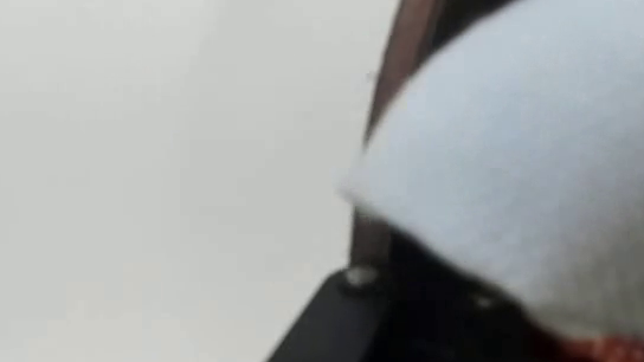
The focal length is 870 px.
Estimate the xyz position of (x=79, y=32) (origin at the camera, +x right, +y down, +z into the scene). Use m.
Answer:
(-0.061, -0.038, 0.235)

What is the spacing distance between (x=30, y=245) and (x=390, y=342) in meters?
0.159

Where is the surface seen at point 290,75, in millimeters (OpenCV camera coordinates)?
(-7, -25, 210)

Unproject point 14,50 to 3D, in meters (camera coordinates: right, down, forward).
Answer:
(-0.080, -0.035, 0.246)

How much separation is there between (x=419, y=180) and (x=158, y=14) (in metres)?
0.120

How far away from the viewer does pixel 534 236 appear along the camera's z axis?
0.112 m

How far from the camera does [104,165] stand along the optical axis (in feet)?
0.787

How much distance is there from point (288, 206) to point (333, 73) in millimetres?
35

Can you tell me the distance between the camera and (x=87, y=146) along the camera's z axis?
0.792 feet

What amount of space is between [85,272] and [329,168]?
81 millimetres

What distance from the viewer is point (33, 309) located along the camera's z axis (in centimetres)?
26.1

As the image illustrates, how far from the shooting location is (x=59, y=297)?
256 millimetres

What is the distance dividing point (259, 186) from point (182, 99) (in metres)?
0.029

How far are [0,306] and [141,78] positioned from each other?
0.085m

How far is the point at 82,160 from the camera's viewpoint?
243mm

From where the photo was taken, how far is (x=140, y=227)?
239mm

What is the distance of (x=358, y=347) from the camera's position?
0.119 m

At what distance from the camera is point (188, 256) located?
0.766ft
